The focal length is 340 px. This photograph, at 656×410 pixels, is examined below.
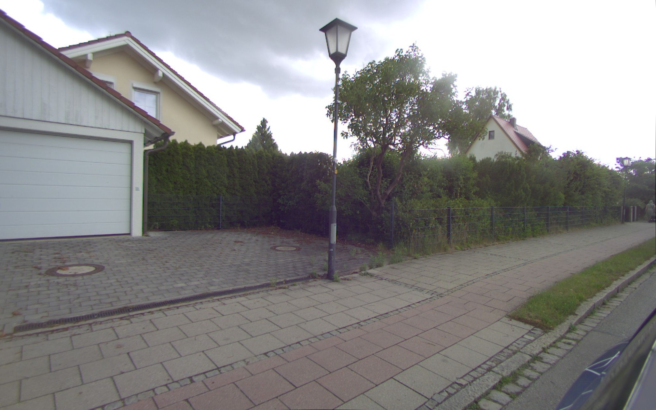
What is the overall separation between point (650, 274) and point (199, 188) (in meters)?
11.6

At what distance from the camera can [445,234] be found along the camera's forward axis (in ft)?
29.2

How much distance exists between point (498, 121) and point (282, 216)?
2945 cm

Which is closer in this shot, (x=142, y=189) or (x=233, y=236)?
(x=142, y=189)

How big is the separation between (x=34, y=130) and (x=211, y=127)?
9214mm

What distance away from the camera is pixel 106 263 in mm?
5902

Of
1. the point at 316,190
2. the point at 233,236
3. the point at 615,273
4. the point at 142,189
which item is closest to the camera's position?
the point at 615,273

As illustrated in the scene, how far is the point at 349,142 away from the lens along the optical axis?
25.2ft

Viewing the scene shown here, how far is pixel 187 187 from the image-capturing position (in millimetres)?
10550

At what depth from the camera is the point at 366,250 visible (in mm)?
7976

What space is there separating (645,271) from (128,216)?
1166cm

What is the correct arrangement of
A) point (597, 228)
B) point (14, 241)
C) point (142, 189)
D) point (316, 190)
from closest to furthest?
point (14, 241), point (142, 189), point (316, 190), point (597, 228)

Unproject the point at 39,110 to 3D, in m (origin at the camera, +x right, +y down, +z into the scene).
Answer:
(-5.99, -1.83, 7.16)

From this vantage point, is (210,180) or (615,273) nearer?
(615,273)

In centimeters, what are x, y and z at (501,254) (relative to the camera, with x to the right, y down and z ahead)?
(434, 126, 827)

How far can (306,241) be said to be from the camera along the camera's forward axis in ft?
30.1

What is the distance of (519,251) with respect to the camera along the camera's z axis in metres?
8.62

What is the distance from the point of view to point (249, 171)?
471 inches

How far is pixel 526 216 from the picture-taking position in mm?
11945

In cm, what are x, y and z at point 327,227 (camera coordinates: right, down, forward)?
(12, 77, 1014)

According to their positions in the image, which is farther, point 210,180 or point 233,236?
point 210,180

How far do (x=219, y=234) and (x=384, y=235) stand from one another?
4.67 m

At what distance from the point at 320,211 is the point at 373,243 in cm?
241
